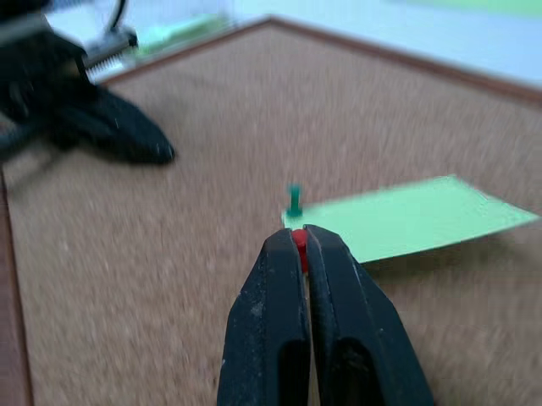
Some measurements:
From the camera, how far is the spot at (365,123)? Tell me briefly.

It's roughly 7.5 in from the lens.

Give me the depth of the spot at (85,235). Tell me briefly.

About 6.1 in from the camera.

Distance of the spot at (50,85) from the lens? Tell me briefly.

Roughly 7.2 in.

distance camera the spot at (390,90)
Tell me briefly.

Roughly 8.3 in from the viewpoint.

